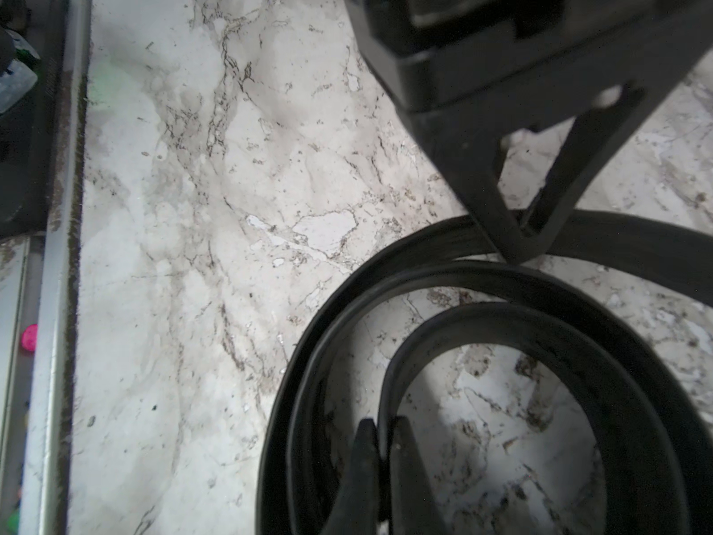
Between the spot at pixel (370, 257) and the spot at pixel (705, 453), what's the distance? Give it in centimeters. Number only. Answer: 12.7
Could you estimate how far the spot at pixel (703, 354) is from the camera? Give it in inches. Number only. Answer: 4.5
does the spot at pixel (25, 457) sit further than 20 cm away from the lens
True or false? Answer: False.
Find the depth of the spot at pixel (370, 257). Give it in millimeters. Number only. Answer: 134
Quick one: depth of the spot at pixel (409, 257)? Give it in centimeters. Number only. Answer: 13.9
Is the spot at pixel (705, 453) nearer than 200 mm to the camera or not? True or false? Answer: True.
